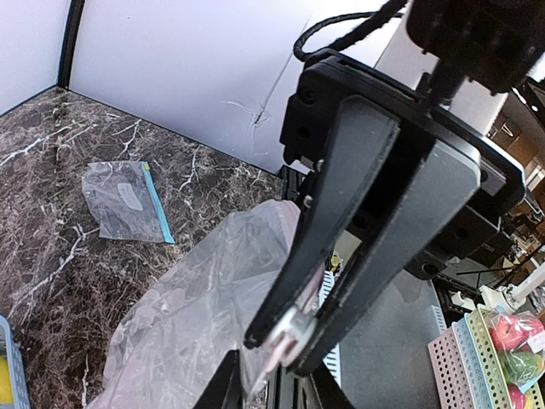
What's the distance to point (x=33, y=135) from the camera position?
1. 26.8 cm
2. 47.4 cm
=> 2
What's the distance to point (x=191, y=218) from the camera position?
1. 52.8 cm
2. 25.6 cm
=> 1
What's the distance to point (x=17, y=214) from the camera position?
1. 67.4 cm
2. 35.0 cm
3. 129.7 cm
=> 2
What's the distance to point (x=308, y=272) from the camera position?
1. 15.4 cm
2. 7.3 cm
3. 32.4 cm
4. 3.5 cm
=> 2
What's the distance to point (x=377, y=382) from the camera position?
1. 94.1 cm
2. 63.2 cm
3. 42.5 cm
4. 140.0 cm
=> 3
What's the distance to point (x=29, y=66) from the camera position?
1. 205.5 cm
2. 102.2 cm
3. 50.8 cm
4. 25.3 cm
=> 3
